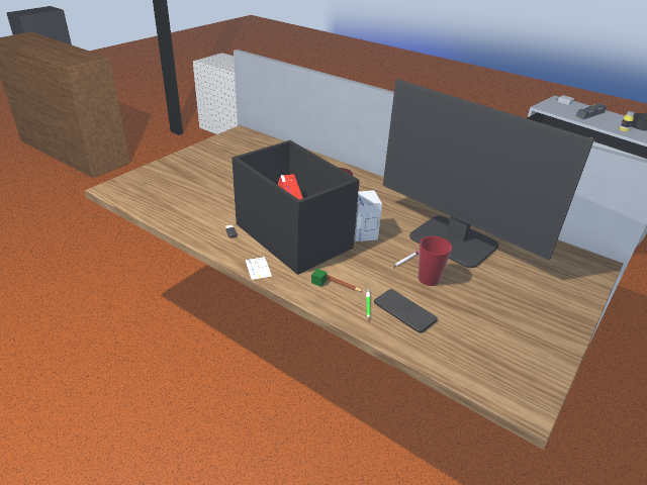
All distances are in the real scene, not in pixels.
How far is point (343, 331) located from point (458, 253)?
45.4cm

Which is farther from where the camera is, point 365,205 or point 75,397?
point 75,397

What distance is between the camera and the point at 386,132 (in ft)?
5.741

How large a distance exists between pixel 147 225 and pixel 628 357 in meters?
1.946

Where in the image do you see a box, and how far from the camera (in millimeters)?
[367,216], 1463 millimeters

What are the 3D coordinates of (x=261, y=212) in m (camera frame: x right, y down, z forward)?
(-0.168, -0.081, 1.408)

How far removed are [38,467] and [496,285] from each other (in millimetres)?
1510

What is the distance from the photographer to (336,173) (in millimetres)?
1403

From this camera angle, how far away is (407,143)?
4.894ft

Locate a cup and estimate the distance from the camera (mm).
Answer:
[433,262], 1301 mm

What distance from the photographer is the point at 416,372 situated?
112.7cm

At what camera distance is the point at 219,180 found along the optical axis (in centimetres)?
177.1

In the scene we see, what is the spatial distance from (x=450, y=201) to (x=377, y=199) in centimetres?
20.7

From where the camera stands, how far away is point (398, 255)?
1.462m

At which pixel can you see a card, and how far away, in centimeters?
(258, 268), 138.7 centimeters

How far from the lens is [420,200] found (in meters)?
1.546

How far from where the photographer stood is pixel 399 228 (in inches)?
61.89

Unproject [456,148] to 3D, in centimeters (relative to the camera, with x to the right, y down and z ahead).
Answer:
(35.4, -25.2, 138.8)

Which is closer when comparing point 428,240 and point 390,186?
point 428,240

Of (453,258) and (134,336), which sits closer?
(453,258)

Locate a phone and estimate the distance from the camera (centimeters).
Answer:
(405, 310), 126.4 centimeters
